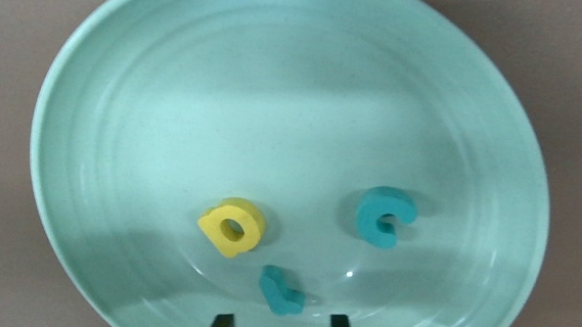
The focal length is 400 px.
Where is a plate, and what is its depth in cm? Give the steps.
Position in the image: (287, 84)
Edge pixels: (49, 240), (524, 113)
Size in the image = sqrt((524 - 49)^2 + (240 - 113)^2) = 492 px
True size: about 18.6 cm
Distance from the camera = focal length * true size / size in the image = 400 * 18.6 / 492 = 15.1 cm
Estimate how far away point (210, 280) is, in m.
0.192
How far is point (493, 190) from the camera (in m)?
0.140
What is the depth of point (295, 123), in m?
0.151
